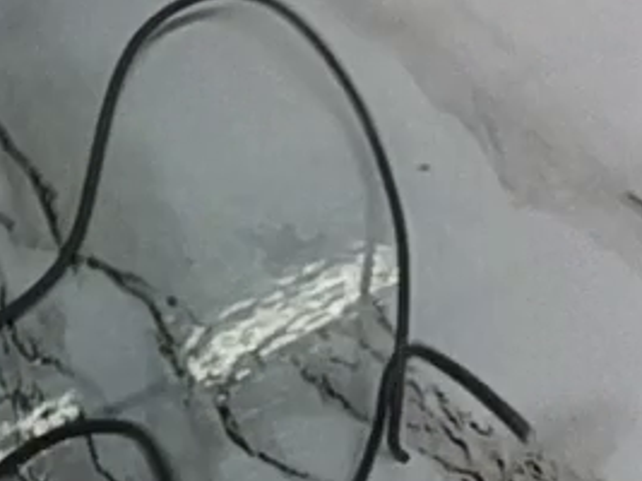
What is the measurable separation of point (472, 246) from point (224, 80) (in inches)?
1.96

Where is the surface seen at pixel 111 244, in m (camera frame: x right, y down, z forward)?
(-0.033, 0.001, 0.126)

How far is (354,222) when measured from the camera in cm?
13.6

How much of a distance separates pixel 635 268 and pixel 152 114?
0.090m

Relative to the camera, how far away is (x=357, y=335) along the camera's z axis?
0.435 ft

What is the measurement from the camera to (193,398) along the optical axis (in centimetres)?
12.5

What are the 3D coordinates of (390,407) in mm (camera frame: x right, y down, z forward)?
(12, 27, 132)

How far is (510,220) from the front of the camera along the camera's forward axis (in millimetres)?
142

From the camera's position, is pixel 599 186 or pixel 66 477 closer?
pixel 66 477

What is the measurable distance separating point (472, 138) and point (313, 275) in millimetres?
38

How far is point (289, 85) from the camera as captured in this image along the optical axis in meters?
0.138

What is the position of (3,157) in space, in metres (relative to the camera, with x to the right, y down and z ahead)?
(-0.050, -0.014, 0.125)

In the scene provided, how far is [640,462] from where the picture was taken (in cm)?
14.1

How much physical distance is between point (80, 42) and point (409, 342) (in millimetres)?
73

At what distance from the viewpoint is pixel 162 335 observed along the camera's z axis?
12.6 centimetres

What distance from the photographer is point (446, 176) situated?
0.141m

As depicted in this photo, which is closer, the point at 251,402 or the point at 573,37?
the point at 251,402

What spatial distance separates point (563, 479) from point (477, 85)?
0.230 feet

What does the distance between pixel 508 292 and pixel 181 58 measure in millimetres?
67

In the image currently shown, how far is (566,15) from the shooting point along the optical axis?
15.3 centimetres

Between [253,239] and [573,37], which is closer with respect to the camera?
[253,239]
